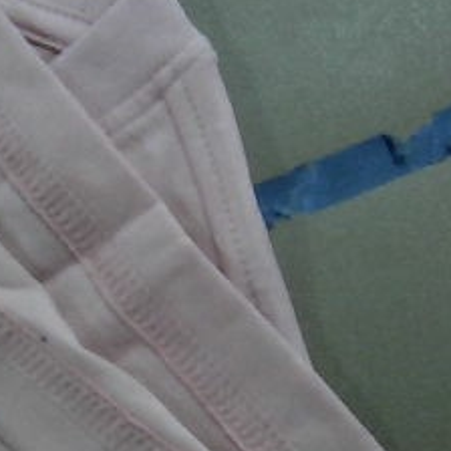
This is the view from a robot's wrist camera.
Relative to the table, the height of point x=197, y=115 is 0.0 cm.
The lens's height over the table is 18.1 cm.
